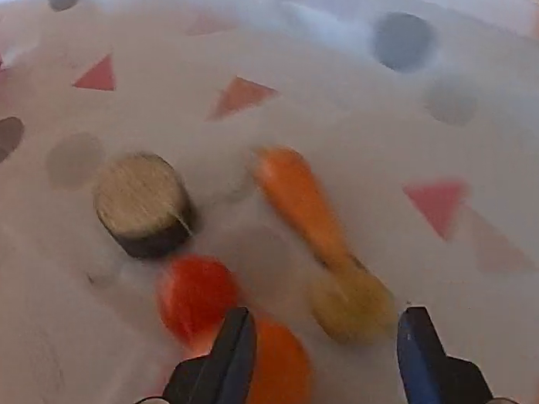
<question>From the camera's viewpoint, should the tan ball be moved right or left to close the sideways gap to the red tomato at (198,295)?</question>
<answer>left</answer>
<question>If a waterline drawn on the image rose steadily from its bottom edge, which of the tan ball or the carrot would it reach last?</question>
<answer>the carrot</answer>
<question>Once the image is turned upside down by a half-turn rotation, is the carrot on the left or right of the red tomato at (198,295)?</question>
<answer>left</answer>
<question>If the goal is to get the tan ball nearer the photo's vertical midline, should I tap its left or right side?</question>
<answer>right</answer>
